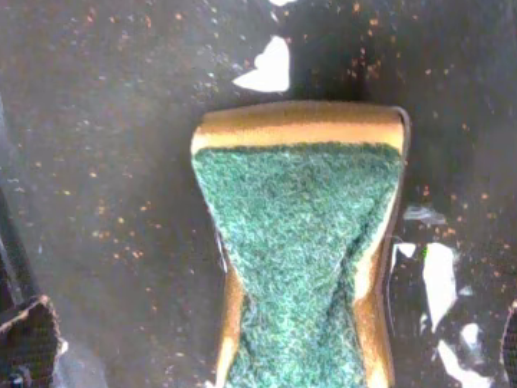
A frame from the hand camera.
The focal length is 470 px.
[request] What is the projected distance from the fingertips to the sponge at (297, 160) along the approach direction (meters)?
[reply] 0.026 m
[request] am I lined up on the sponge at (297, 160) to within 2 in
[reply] Yes
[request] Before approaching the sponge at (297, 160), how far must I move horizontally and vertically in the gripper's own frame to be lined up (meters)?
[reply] 0.004 m right and 0.025 m up
